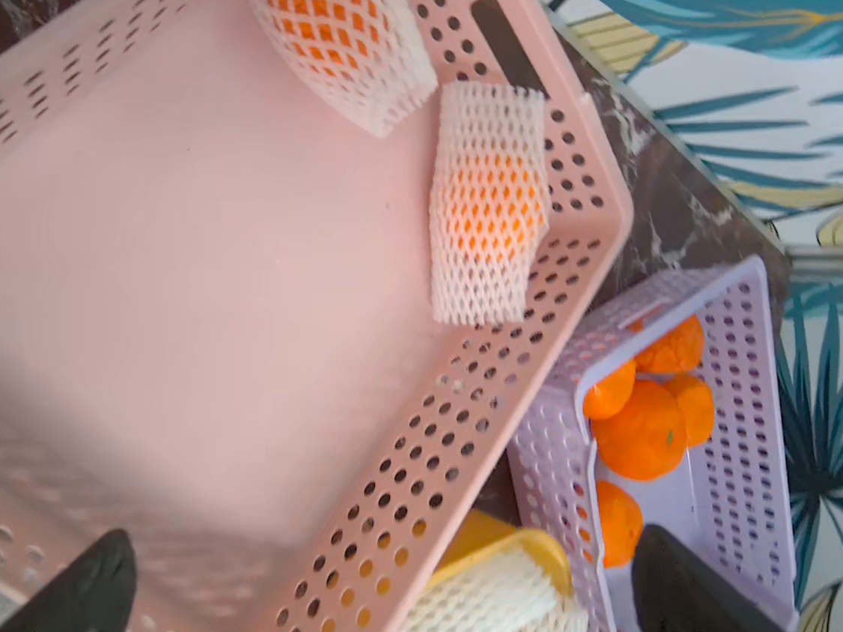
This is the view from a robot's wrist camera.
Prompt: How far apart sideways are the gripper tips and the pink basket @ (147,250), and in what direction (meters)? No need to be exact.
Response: 0.11 meters to the left, approximately.

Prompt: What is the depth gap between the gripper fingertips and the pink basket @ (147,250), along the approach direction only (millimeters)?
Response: Close to 158 millimeters.

